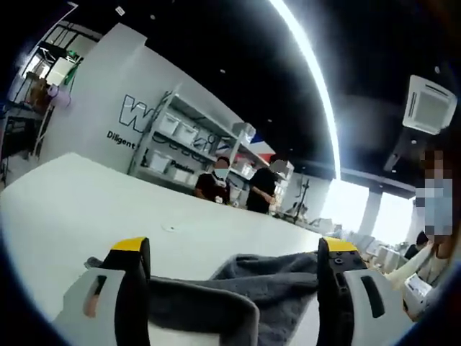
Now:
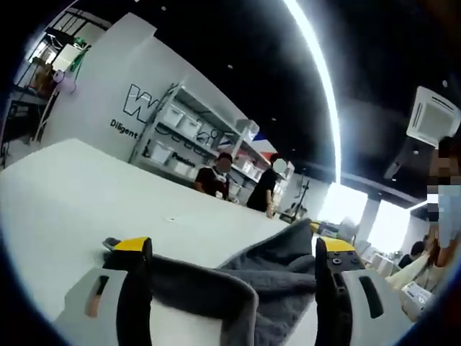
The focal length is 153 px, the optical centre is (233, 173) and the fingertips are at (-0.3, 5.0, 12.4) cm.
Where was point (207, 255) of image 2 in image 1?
[204, 260]
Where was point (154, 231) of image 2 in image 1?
[153, 241]
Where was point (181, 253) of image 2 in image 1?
[179, 261]
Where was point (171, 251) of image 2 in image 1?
[169, 261]
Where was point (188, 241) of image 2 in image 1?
[186, 248]
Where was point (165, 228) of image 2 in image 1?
[163, 237]
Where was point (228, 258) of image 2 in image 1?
[222, 264]
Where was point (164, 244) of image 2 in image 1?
[162, 253]
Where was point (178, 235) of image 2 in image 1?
[177, 243]
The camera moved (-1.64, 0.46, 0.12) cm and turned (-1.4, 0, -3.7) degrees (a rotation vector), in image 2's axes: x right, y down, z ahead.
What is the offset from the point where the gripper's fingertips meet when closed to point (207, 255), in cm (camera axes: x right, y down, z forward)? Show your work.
Same point in image 1: (204, 260)
Lens distortion: too large to triangulate
Depth by eye: about 29.9 cm
Right of the camera: about -5.6 cm
Down from the camera: about 18.1 cm
From the fingertips = (right, down, depth) - fingertips = (-5.6, 18.1, 29.9) - (-0.3, 5.0, 12.4) = (-5.3, 13.1, 17.5) cm
Is that point where the fingertips would close? no
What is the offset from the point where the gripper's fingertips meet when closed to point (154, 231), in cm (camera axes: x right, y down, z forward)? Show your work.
Same point in image 1: (153, 241)
Lens distortion: too large to triangulate
Depth by eye: about 28.0 cm
Right of the camera: about -16.9 cm
Down from the camera: about 12.6 cm
From the fingertips = (right, down, depth) - fingertips = (-16.9, 12.6, 28.0) - (-0.3, 5.0, 12.4) = (-16.6, 7.6, 15.6) cm
Is that point where the fingertips would close? no
